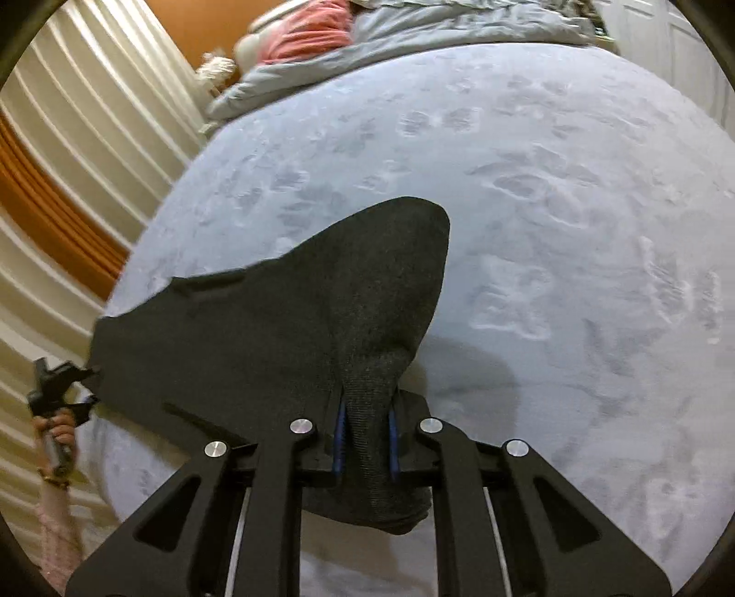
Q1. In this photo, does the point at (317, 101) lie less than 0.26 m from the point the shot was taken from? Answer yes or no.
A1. no

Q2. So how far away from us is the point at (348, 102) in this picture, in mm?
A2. ~525 mm

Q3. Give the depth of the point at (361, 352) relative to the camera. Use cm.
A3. ~11.2 cm

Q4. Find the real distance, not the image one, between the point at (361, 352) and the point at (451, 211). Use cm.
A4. ~18.8 cm

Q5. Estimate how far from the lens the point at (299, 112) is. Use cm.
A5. ~62.2 cm

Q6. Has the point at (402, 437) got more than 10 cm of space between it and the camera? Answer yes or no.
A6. no

